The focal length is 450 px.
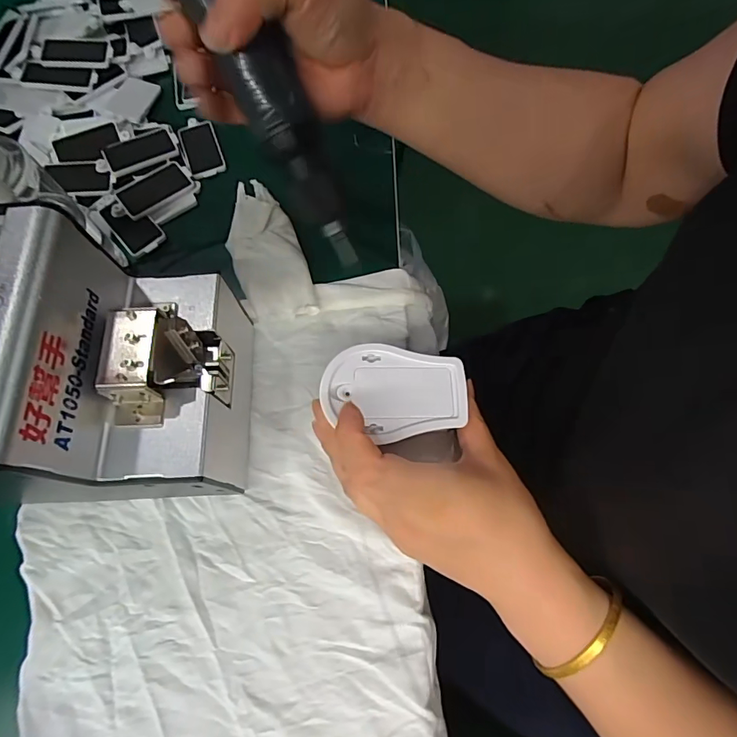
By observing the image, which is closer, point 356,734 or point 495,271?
point 356,734

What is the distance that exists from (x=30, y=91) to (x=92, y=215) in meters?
0.143

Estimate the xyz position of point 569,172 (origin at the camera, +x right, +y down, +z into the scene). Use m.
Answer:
(0.142, -0.139, 0.318)

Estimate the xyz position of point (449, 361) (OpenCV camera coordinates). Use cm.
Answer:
(5.1, -0.4, 28.4)

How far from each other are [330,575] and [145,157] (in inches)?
14.80

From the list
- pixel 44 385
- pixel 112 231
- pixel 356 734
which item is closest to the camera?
pixel 44 385

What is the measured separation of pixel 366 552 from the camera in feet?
0.950

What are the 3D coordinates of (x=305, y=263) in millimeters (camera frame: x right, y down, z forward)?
(-49, -81, 348)

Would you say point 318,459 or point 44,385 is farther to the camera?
point 318,459

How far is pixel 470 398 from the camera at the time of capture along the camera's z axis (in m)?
0.296

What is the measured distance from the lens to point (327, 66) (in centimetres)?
25.7

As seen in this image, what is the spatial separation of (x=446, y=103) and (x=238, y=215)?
0.592ft

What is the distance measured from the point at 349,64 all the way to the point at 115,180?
24.9cm

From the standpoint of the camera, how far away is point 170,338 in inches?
9.87

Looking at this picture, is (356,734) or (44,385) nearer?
(44,385)

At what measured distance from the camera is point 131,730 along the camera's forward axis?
261 mm

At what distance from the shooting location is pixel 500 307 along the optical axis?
1127mm

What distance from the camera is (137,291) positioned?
27.5 centimetres

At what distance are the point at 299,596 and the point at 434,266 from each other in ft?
2.952

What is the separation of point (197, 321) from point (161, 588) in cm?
18.9

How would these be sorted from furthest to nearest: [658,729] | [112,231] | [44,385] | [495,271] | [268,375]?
[495,271] → [112,231] → [268,375] → [658,729] → [44,385]

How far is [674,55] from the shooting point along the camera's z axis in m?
2.113

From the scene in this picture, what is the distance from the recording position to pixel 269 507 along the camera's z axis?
0.994 ft
